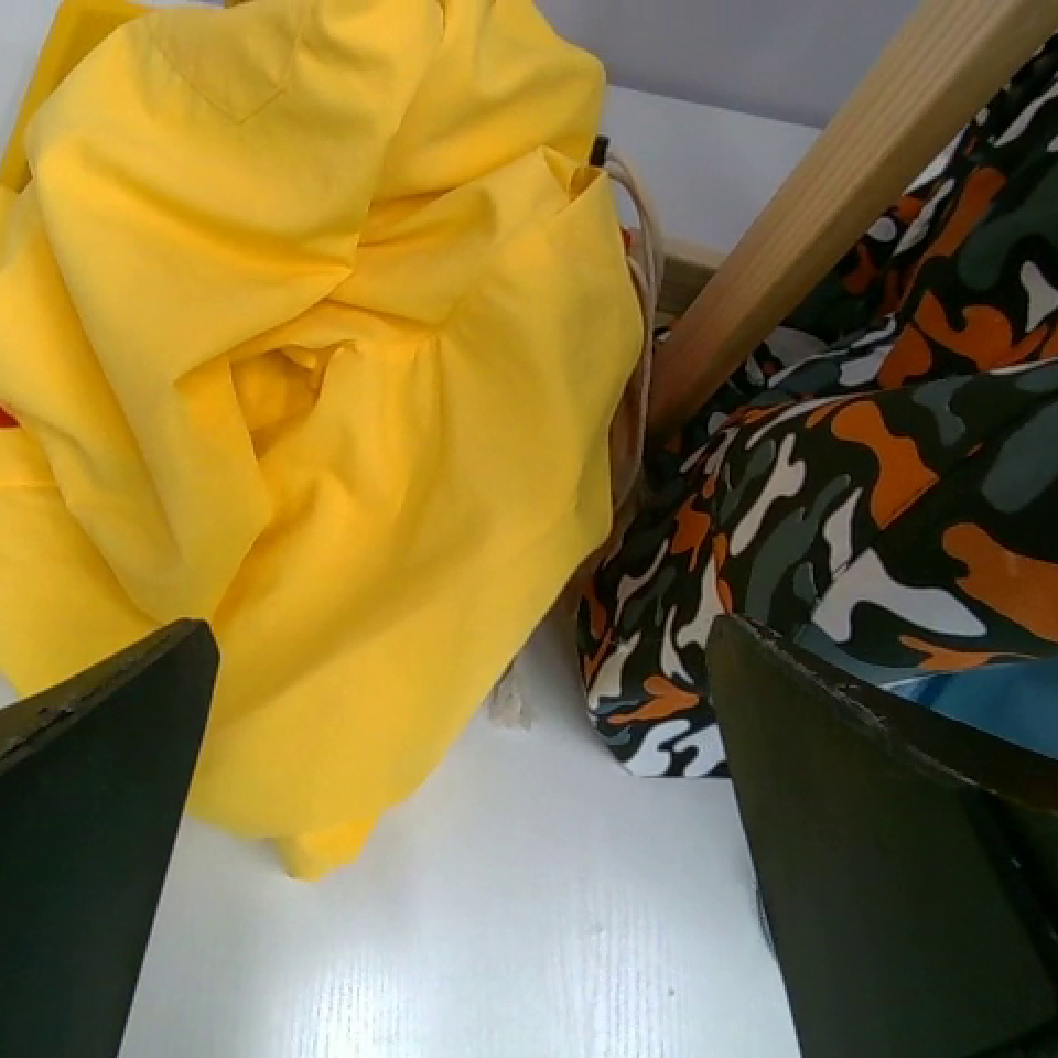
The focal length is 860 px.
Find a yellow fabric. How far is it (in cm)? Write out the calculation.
Location: (300, 318)
Opposite edges: (34, 168), (572, 567)
Size in pixels = √((572 − 34)² + (567 − 168)²) = 670 px
Actual size ≈ 23.3 cm
Depth = focal length × actual size ÷ size in pixels = 860 × 23.3 ÷ 670 = 29.9 cm
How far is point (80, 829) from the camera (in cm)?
9.8
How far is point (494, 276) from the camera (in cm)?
30.7
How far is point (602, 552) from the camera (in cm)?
41.8
